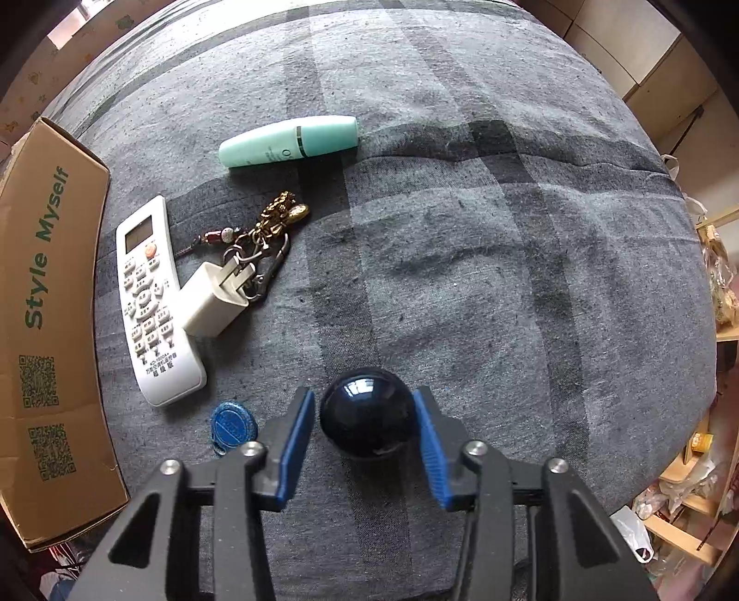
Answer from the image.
Across, is the glossy dark ball near <368, 409> bigger than 46 mm? Answer yes or no.
No
Of the white remote near <167, 368> and the glossy dark ball near <368, 409>, which sits deeper in the scene?
That would be the white remote.
